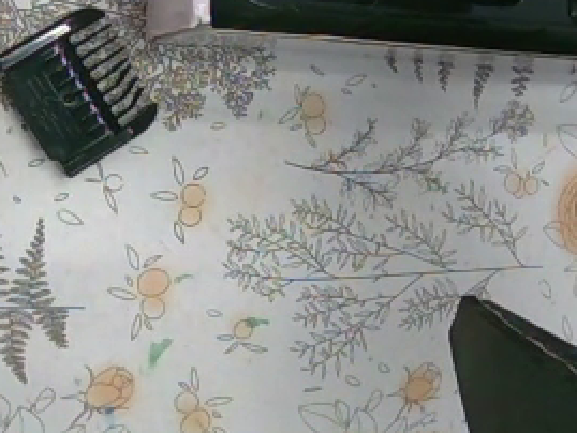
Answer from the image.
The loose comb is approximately 45 mm in width.
